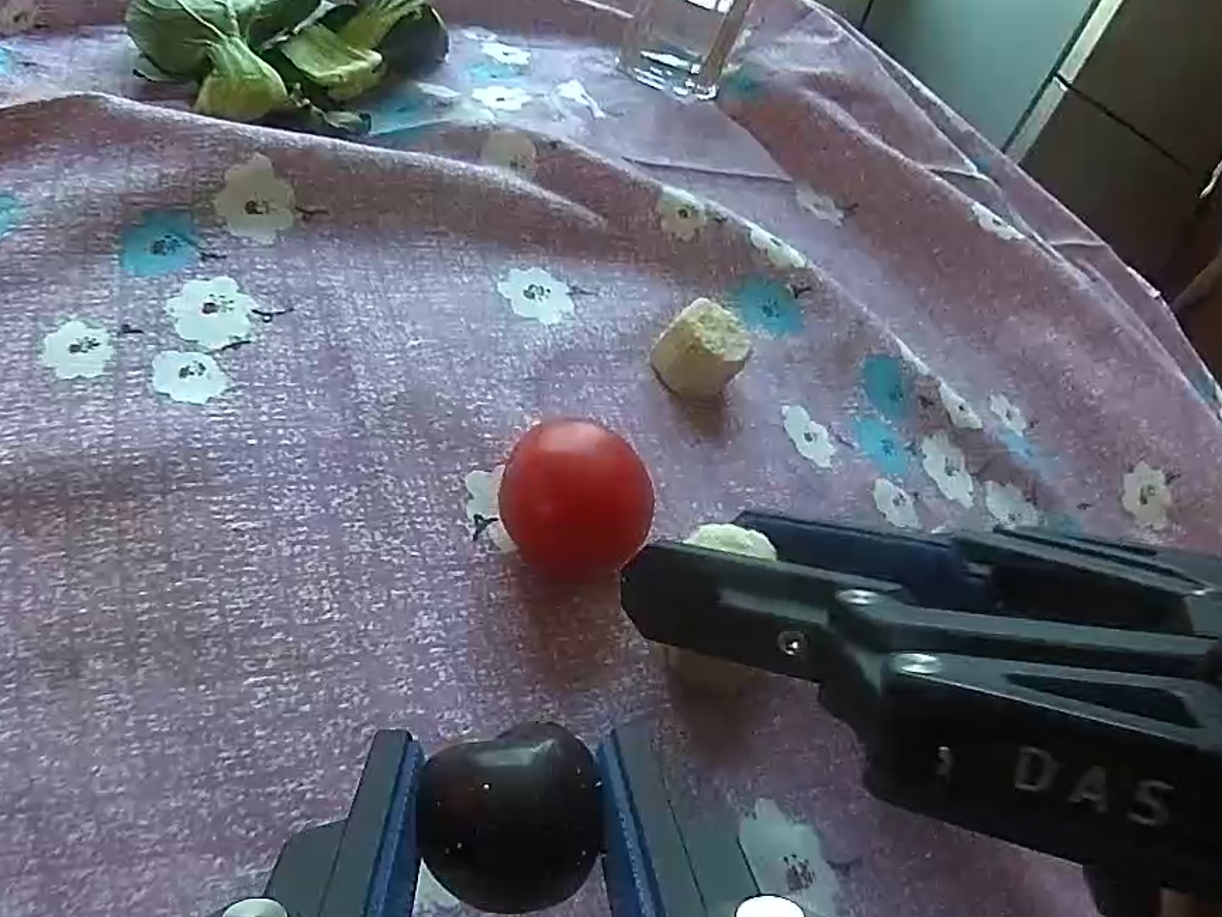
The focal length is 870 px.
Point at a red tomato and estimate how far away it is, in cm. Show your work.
Location: (579, 490)
Edges: (576, 419), (576, 576)
Span in pixels = 576 - 419 = 157 px
Physical span ~ 3.2 cm
Depth = focal length * physical span / span in pixels = 870 * 3.2 / 157 = 17.7 cm
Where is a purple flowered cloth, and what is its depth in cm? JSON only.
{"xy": [126, 420], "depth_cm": 17.7}
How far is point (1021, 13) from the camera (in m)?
1.106
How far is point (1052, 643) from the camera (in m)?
0.104
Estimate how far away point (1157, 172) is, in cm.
114.2
